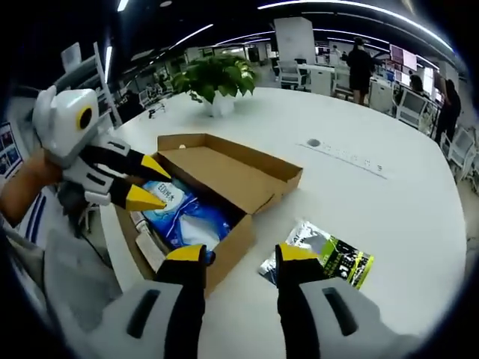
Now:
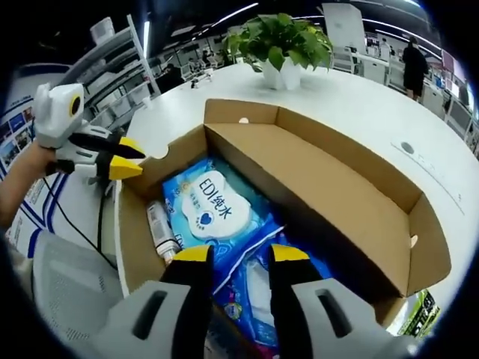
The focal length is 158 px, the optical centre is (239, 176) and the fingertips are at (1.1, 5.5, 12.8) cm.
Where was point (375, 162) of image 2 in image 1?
[267, 159]
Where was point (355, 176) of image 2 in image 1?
[250, 170]
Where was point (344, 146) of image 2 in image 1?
[247, 154]
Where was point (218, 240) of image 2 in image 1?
[168, 213]
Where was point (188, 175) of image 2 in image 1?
[151, 183]
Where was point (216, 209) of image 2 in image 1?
[167, 197]
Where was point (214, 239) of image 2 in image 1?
[166, 213]
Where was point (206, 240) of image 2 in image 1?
[163, 215]
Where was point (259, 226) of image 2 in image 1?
[186, 199]
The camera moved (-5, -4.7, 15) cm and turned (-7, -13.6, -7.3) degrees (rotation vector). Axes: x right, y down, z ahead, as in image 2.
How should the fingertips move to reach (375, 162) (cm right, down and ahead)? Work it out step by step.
Same point in image 1: (267, 159)
Lens distortion: too large to triangulate
Depth ~ 15.6 cm
Right of the camera ~ 18.5 cm
Down from the camera ~ -1.9 cm
Offset = (right, down, depth) - fingertips = (18.5, -1.9, 15.6) - (1.1, 5.5, 12.8) = (17.4, -7.4, 2.8) cm
If I closed now, would that point be between the fingertips? no
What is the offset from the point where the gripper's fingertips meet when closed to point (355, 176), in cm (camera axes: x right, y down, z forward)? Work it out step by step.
Same point in image 1: (250, 170)
Lens distortion: too large to triangulate
Depth ~ 16.9 cm
Right of the camera ~ 15.3 cm
Down from the camera ~ 0.0 cm
Offset = (right, down, depth) - fingertips = (15.3, 0.0, 16.9) - (1.1, 5.5, 12.8) = (14.2, -5.5, 4.1) cm
If I closed now, would that point be between the fingertips? no
